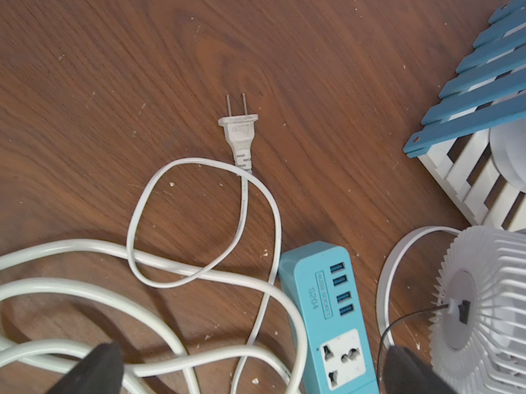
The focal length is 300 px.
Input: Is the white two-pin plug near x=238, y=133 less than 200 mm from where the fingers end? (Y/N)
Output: Y.
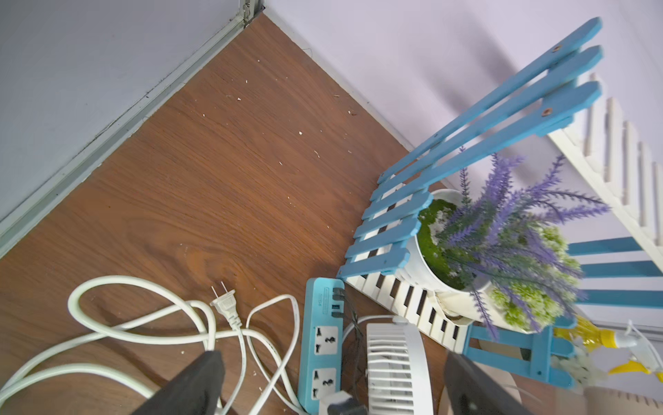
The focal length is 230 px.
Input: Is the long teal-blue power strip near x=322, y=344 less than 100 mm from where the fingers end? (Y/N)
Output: N.
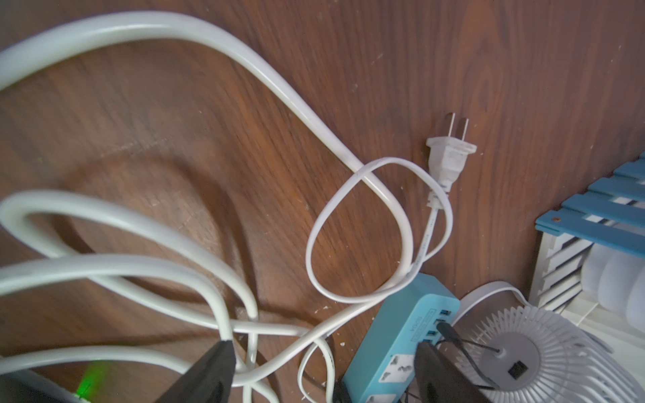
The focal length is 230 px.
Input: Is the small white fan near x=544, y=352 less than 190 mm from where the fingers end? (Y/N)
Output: N.
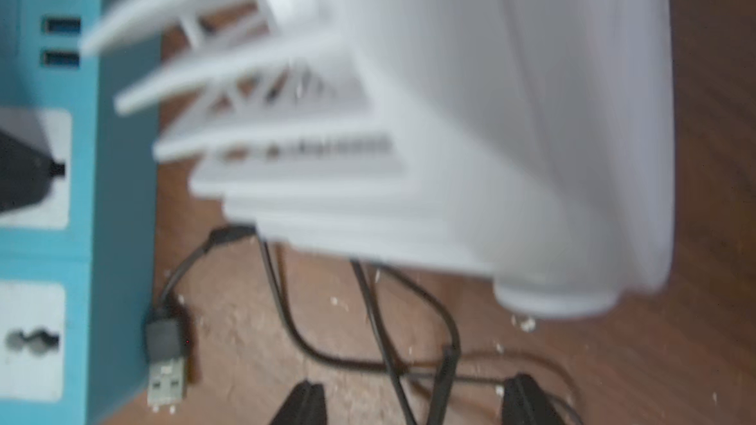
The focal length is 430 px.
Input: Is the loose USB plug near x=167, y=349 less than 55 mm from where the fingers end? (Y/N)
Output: N.
